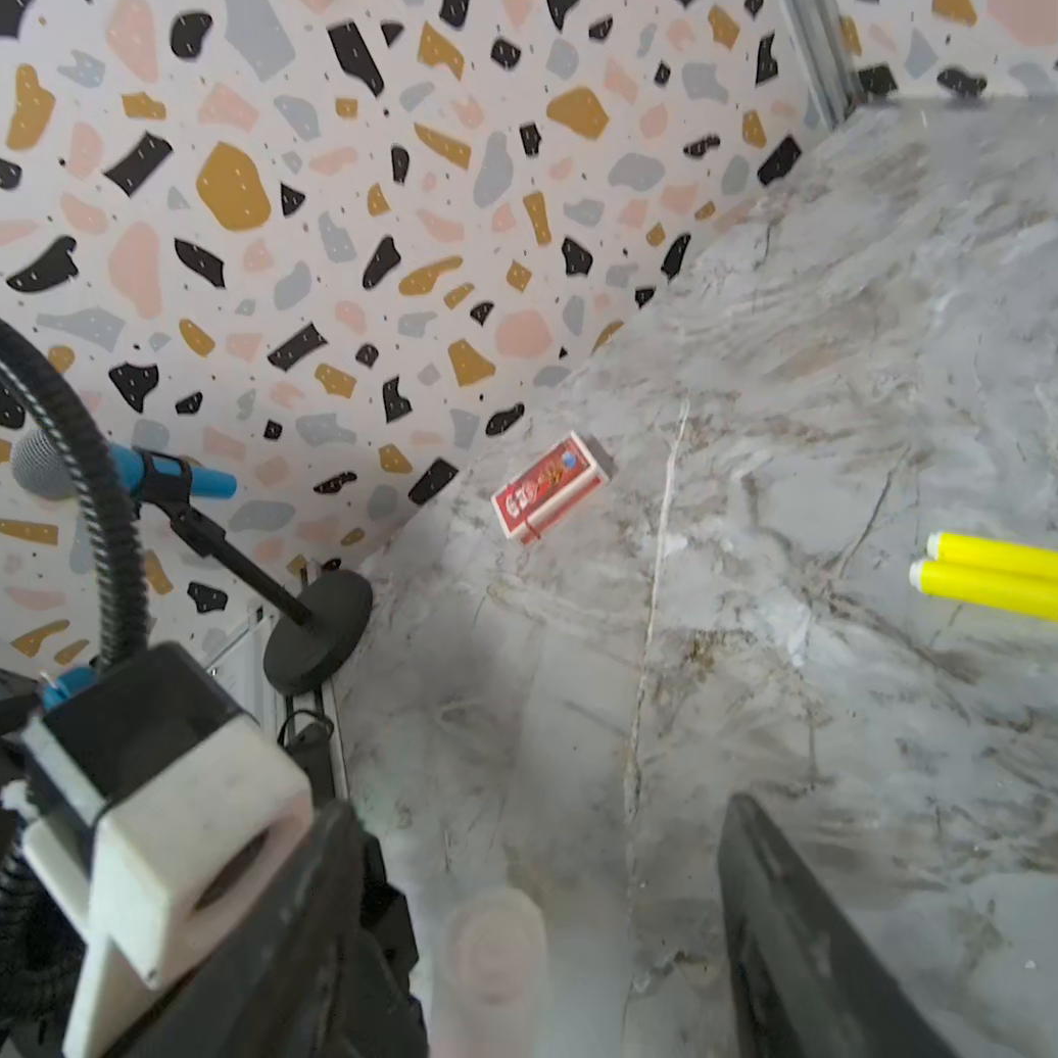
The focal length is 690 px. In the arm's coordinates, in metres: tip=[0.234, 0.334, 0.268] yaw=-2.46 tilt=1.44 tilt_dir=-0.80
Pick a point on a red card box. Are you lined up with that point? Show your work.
Red card box: at (551, 499)
Spot straight below the gripper: below the picture
Gap right in the picture ≈ -0.119 m
Gap up in the picture ≈ 0.361 m
Picture right, in the arm's axes = (cos(yaw), sin(yaw)) = (cos(-2.46), sin(-2.46)) = (-0.777, -0.630)
Picture up, in the arm's axes = (-sin(yaw), cos(yaw)) = (0.630, -0.777)
Move = gap right * picture right + gap up * picture up = -0.119 * (-0.777, -0.630) + 0.361 * (0.630, -0.777) = (0.320, -0.206) m
Goal = tip + move = (0.234, 0.334) + (0.320, -0.206) = (0.554, 0.128) m
Distance to move = sqrt(0.320^2 + (-0.206)^2) = 0.381 m
Lined up (within 0.02 m)? 0.381 >= 0.02, so no
